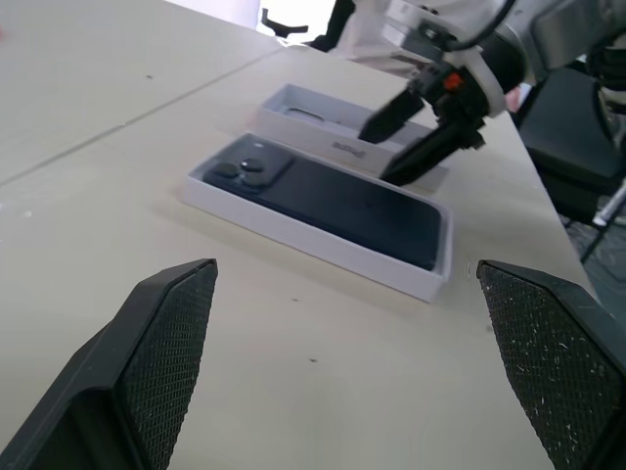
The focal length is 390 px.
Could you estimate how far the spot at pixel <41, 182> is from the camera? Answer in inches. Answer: 8.9 in.
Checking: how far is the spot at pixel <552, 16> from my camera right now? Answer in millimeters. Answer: 251 mm.
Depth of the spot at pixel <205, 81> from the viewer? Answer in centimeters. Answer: 41.5 cm.
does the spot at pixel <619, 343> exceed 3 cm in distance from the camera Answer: Yes.
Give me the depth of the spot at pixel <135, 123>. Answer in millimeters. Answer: 307 mm.
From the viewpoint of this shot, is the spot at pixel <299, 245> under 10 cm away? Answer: No.
